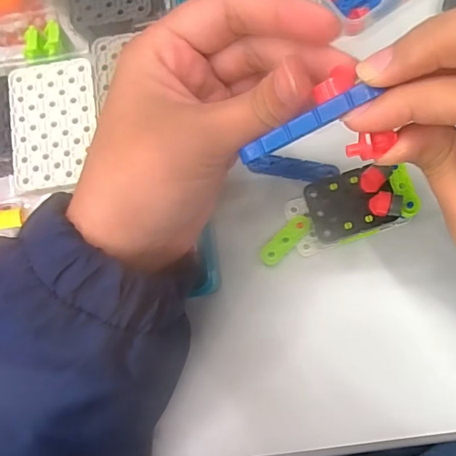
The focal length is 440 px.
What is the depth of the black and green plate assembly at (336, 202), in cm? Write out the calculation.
Endpoints: (260, 253), (420, 198)
True span ≈ 10.2 cm
Span in pixels = sqrt((420 - 260)^2 + (253 - 198)^2) = 169 px
Depth = focal length * true span / span in pixels = 440 * 10.2 / 169 = 26.6 cm
